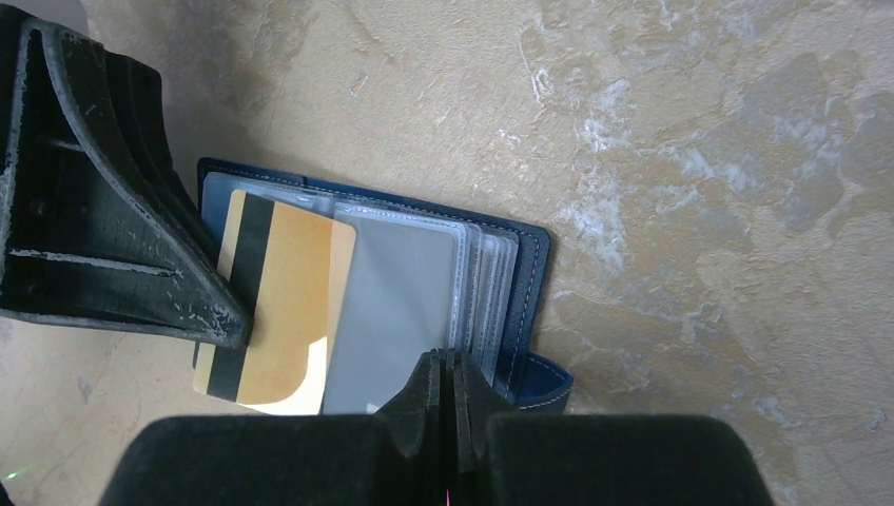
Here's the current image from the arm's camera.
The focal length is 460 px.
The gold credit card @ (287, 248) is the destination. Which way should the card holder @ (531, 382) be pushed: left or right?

left

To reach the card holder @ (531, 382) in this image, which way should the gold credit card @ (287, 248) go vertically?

down

